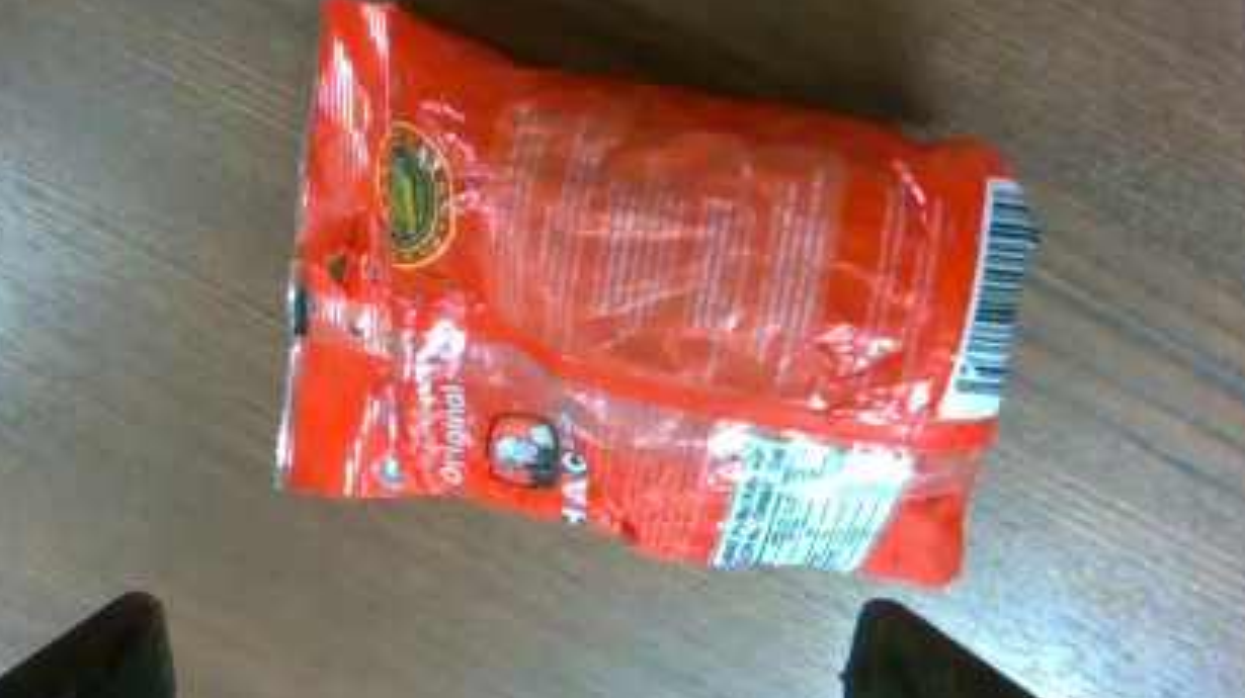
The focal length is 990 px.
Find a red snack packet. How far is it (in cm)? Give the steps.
Pixel: (657, 292)
Edge pixels: (298, 239), (1006, 368)
Apparent size = sqrt((1006 - 298)**2 + (368 - 239)**2) = 720 px
Actual size ~ 13.9 cm
Distance from the camera = focal length * actual size / apparent size = 990 * 13.9 / 720 = 19.1 cm
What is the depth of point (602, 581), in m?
0.244
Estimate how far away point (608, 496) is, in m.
0.198
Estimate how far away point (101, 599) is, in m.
0.272
